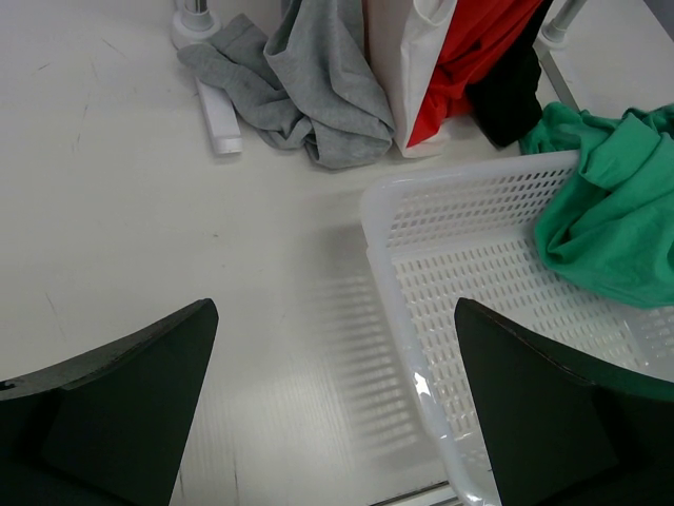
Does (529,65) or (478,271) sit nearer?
(478,271)

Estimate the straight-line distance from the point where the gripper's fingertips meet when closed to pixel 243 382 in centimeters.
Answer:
23.7

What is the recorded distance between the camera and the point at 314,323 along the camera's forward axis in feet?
1.273

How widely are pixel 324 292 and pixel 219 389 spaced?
0.423ft

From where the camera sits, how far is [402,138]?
452 mm

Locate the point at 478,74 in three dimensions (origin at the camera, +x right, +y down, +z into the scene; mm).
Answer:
(154, -205, 455)

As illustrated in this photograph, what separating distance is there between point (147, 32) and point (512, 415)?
1.858 feet

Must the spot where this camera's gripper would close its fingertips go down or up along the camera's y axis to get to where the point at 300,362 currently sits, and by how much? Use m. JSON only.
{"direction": "down", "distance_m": 0.075}

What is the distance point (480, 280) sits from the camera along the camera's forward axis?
0.442m

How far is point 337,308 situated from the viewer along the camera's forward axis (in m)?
0.399

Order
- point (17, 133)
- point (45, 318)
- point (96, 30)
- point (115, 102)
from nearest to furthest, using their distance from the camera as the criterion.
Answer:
point (45, 318) < point (17, 133) < point (115, 102) < point (96, 30)

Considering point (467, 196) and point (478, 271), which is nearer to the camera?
point (467, 196)

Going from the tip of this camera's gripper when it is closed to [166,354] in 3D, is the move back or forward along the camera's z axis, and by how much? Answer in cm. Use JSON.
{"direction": "back", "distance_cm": 4.1}

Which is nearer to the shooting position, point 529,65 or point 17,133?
point 17,133

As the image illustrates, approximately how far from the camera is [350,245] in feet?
1.407

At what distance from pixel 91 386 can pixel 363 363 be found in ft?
1.056

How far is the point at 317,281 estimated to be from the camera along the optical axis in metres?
0.405

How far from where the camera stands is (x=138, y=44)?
1.569ft

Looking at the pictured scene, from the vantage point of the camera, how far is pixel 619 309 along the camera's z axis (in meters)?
0.466

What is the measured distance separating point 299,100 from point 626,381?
390 millimetres

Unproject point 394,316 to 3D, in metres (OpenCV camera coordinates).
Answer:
(0.039, 0.041, 0.296)

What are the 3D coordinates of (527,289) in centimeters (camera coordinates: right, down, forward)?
(20.6, 3.3, 45.0)

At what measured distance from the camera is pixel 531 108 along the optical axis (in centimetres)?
52.0

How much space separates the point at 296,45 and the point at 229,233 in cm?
18.2

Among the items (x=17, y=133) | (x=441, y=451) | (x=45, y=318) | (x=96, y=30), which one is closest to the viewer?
(x=441, y=451)

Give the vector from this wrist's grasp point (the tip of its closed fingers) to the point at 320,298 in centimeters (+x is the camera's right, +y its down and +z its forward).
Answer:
(-1.6, 2.1, 25.0)

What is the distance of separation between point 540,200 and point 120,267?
430mm
